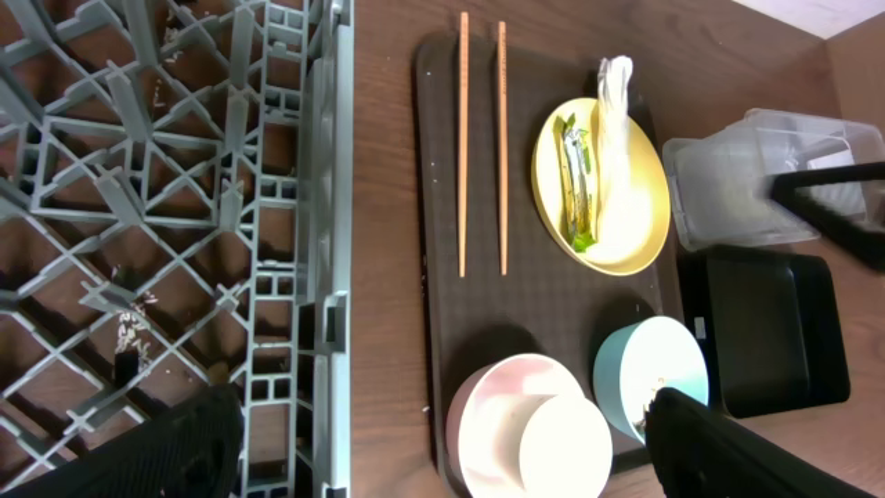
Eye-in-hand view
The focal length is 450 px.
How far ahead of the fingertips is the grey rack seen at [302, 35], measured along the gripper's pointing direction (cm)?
Approx. 30.0 centimetres.

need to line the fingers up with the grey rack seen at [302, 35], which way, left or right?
For the grey rack seen at [302, 35], it's left.

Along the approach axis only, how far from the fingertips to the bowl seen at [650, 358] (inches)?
I'd say 10.6 inches.

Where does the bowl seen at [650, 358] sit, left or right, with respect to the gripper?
Right for the bowl seen at [650, 358].

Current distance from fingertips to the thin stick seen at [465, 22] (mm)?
roughly 395 millimetres

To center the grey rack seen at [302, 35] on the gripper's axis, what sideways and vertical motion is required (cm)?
Move 10.8 centimetres left and 6.9 centimetres up.

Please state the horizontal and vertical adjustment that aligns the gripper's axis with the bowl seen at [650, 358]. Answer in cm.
The gripper should go 19.6 centimetres right and 21.0 centimetres down.

